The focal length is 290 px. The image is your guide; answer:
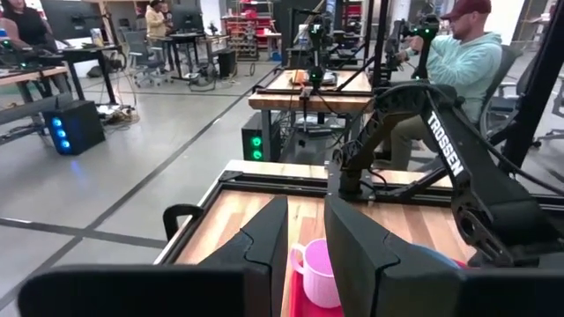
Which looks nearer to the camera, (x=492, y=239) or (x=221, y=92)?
(x=492, y=239)

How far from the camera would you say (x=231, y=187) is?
0.84 m

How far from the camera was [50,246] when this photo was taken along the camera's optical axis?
179.0cm

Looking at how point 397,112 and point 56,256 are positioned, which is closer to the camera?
point 397,112

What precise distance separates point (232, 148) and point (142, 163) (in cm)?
90.2

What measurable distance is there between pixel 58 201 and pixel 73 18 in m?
2.46

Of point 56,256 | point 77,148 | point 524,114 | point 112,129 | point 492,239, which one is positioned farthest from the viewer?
point 112,129

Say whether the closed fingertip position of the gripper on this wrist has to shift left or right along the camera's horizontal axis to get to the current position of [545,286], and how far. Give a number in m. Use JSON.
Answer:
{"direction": "right", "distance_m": 0.023}

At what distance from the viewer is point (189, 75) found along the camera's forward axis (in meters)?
5.70

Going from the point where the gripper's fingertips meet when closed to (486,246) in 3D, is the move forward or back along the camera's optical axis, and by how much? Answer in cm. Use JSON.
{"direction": "forward", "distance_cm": 18.3}

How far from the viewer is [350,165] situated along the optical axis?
0.75 m

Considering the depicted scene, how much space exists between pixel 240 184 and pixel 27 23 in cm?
386.9

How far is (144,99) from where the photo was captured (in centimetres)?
494.3

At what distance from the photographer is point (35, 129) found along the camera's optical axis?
2.93 m

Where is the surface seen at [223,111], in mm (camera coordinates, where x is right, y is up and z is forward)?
(-910, 746, 4295)

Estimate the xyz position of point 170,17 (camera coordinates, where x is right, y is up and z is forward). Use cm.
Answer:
(-214.4, 272.2, 535.5)

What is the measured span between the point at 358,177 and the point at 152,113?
4.15 metres

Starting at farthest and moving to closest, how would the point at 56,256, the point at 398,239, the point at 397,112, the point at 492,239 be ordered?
the point at 56,256, the point at 397,112, the point at 492,239, the point at 398,239

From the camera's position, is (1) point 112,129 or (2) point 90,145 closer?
(2) point 90,145

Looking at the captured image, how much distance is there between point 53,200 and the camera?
2259 mm

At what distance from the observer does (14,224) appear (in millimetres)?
1996

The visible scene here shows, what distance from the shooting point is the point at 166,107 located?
4515mm

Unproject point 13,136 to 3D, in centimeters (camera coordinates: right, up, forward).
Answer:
(-265.1, 24.4, 277.1)

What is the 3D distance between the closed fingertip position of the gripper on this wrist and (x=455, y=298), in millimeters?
70

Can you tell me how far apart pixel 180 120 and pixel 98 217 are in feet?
7.00

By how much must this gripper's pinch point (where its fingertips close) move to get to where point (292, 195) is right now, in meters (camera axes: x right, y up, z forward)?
(0.013, -0.081, 0.705)

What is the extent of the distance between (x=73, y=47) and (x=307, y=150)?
316.0cm
